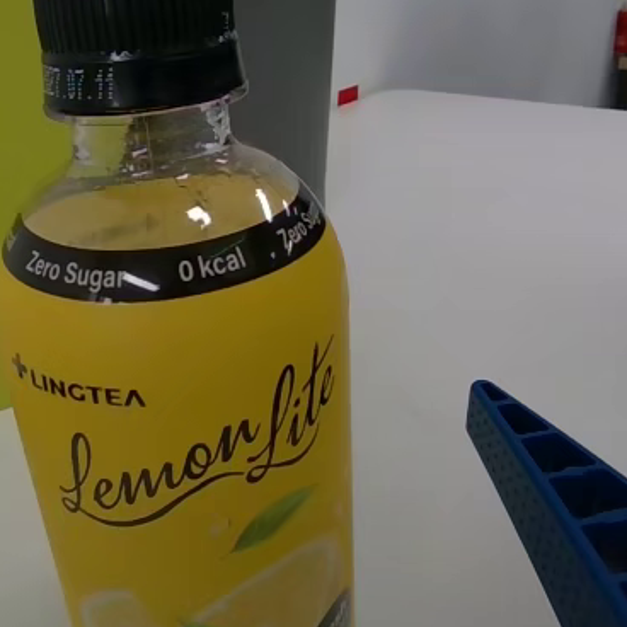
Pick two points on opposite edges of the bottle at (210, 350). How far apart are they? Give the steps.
Real size ≈ 5.6 cm
Edges: (5, 355), (347, 348)
Size in pixels = √((347 - 5)² + (355 - 348)²) = 342 px
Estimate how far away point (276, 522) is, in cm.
10.8
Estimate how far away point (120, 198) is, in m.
0.097
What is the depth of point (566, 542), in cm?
9.8
